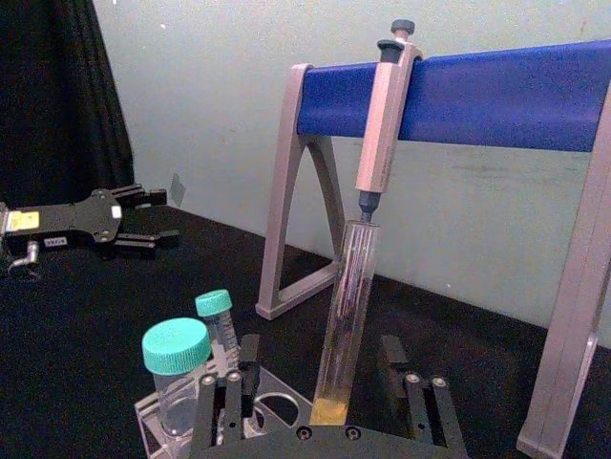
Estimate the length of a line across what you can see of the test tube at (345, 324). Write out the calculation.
Physical size ~ 1.7 cm
Opposite edges: (327, 321), (363, 327)
Apparent size = sqrt((363 - 327)**2 + (327 - 321)**2) = 36 px
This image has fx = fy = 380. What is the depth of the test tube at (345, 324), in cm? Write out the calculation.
Distance = focal length * physical size / apparent size = 380 * 1.7 / 36 = 17.9 cm
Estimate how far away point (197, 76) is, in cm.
68.0
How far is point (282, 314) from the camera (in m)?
0.44
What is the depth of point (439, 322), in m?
0.41
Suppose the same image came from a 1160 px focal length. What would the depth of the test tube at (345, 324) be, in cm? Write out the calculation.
Distance = focal length * physical size / apparent size = 1160 * 1.7 / 36 = 54.8 cm
